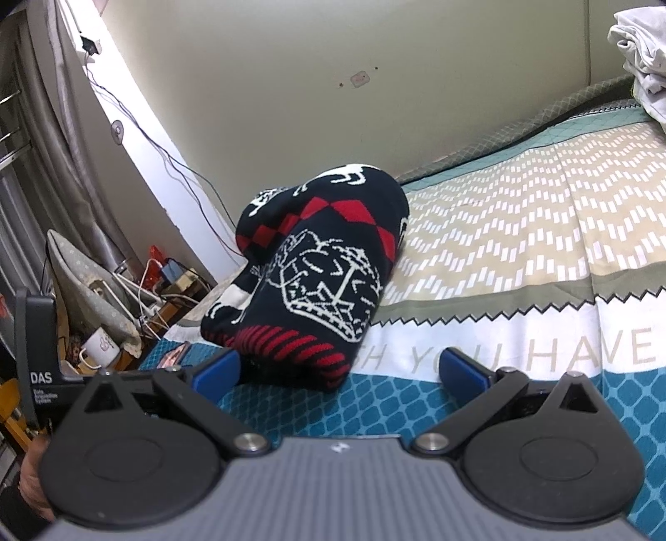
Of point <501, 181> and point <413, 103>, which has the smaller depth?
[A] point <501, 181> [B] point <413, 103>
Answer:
[A] point <501, 181>
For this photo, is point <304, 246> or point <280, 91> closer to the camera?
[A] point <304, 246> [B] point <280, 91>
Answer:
[A] point <304, 246>
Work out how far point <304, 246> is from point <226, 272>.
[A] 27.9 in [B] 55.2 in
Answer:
[A] 27.9 in
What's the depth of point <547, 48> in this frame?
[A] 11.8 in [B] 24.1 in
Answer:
[A] 11.8 in
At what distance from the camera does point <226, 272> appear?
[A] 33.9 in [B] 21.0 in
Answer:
[A] 33.9 in
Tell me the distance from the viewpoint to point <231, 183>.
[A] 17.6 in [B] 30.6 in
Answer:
[B] 30.6 in
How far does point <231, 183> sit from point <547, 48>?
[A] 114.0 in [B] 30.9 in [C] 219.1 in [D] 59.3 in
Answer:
[B] 30.9 in
